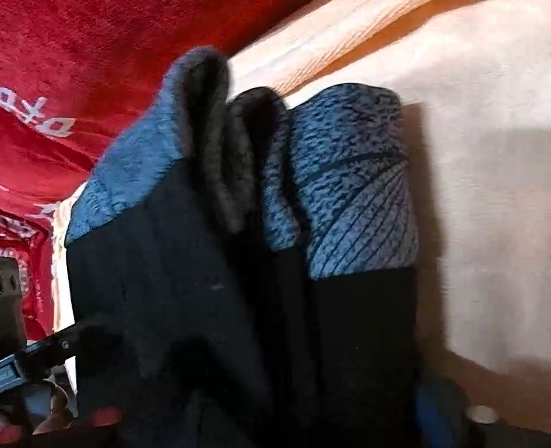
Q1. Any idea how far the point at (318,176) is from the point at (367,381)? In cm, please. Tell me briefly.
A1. approx 5.7 centimetres

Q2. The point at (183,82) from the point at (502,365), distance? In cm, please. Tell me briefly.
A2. Roughly 13.0 centimetres in a straight line.

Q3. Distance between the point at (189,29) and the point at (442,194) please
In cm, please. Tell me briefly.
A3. Somewhere around 15.2 centimetres.

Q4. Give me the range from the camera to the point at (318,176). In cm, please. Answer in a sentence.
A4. The depth is 9.5 centimetres.

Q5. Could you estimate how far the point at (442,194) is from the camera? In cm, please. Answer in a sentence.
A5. It's 11.3 centimetres away.

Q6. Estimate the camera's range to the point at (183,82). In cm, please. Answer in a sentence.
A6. It's 9.5 centimetres away.

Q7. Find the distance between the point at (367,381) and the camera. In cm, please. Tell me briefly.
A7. Looks like 8.7 centimetres.

